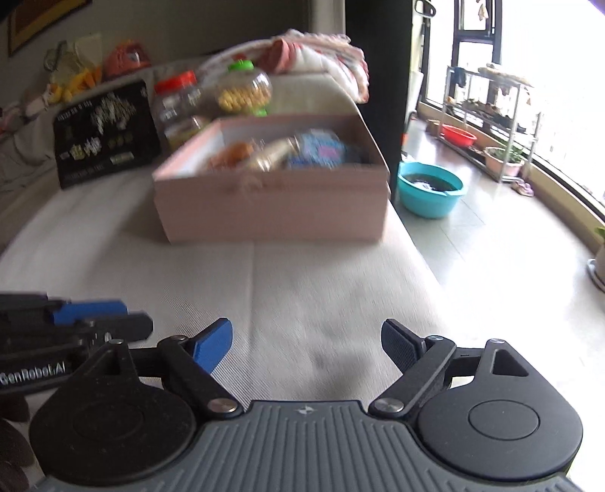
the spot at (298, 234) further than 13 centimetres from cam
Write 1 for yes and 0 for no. 1
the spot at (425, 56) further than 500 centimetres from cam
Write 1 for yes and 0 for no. 0
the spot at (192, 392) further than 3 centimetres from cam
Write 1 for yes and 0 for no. 1
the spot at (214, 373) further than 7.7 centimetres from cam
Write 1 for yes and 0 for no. 1
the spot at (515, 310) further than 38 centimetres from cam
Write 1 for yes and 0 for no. 1
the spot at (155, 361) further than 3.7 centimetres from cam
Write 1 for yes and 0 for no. 1
